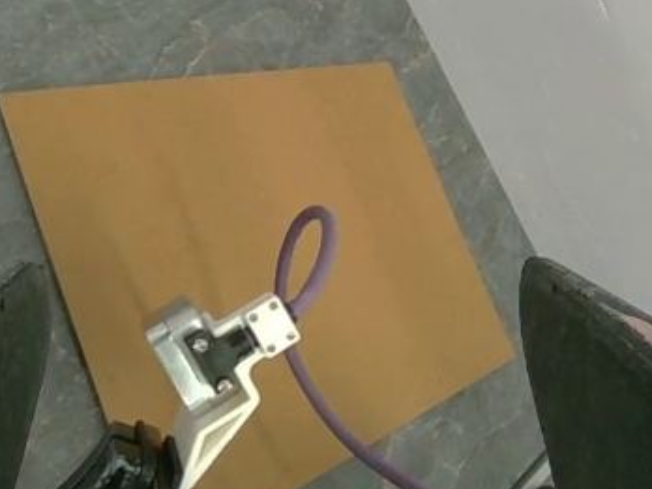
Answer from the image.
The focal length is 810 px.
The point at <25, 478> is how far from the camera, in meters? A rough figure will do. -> ~0.44 meters.
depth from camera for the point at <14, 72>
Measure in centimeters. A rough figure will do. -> ~51 centimeters.
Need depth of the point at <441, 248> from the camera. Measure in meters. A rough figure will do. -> ~0.75 meters.
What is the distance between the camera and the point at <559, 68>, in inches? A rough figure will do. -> ~32 inches.
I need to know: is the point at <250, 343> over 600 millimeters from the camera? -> Nope.
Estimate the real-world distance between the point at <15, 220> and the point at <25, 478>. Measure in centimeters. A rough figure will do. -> ~15 centimeters.
